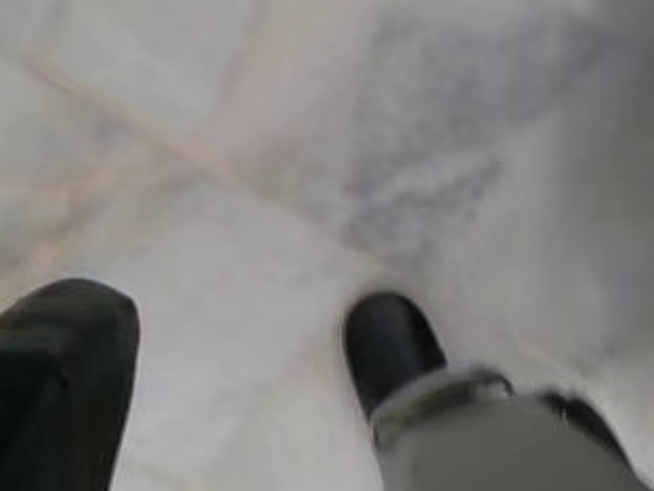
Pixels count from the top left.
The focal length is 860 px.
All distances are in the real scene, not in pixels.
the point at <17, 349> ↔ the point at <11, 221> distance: 596 millimeters
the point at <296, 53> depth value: 625 millimeters
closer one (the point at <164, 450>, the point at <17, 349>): The point at <17, 349>
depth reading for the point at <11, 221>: 635 millimeters
